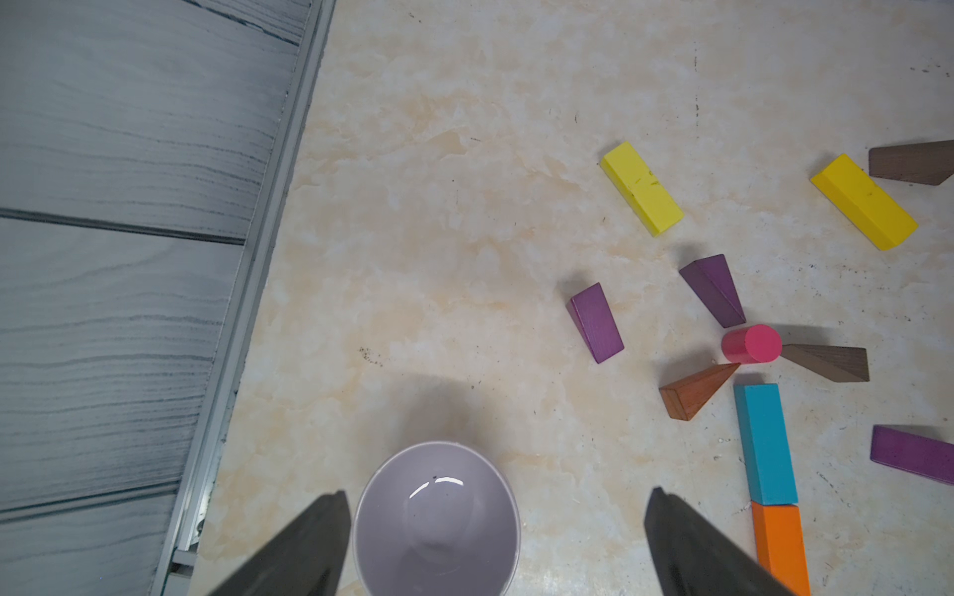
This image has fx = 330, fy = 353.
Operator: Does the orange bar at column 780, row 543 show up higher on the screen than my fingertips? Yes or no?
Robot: no
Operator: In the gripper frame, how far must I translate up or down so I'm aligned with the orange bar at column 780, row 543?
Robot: down: 183 mm
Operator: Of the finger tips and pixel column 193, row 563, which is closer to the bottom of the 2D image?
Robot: pixel column 193, row 563
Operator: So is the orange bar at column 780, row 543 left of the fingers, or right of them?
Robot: right
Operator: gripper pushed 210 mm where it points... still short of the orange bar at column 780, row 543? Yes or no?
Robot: no
